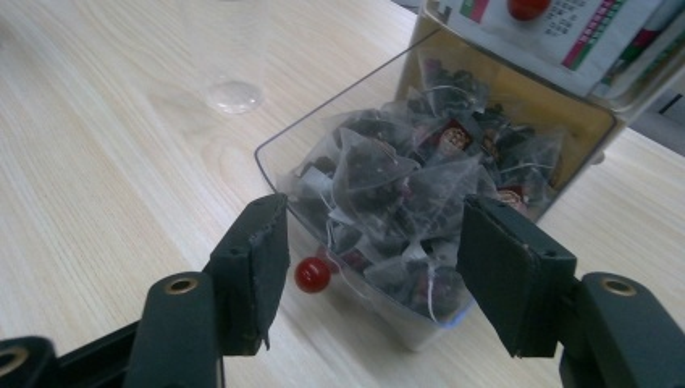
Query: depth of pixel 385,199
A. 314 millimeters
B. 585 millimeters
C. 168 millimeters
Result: C
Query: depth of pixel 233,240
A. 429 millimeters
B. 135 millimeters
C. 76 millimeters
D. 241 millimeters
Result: C
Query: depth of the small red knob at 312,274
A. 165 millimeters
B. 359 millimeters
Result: A
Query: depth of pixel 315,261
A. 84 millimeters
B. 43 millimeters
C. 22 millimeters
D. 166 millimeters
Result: D
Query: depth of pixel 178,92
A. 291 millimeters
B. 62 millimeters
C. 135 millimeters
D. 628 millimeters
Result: A
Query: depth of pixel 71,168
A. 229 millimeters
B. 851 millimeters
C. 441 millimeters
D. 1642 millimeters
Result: A
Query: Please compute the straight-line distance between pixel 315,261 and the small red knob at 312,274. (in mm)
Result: 6 millimeters
